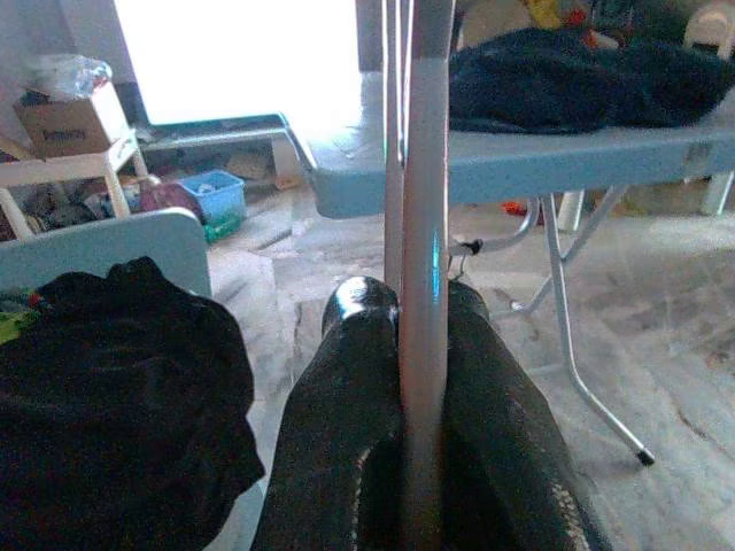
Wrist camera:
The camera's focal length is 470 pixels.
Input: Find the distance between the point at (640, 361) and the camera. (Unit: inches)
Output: 47.8 in
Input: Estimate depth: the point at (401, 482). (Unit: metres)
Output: 0.061 m
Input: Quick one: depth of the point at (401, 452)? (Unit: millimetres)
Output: 60 mm
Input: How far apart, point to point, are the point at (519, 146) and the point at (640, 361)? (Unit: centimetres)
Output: 100.7 cm
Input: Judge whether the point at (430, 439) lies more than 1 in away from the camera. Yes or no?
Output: yes
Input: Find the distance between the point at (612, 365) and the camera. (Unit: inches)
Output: 47.3 in
